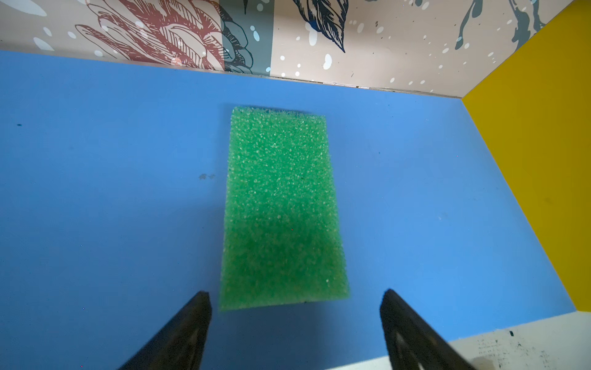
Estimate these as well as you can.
| Vertical direction from the gripper's centerline to the green-topped sponge near (281, 208) in wrist view | up |
| TCP to the green-topped sponge near (281, 208) along tool axis | 0.044 meters |
| the green-topped sponge near (281, 208) offset left or right of the gripper | left 0.007 meters |
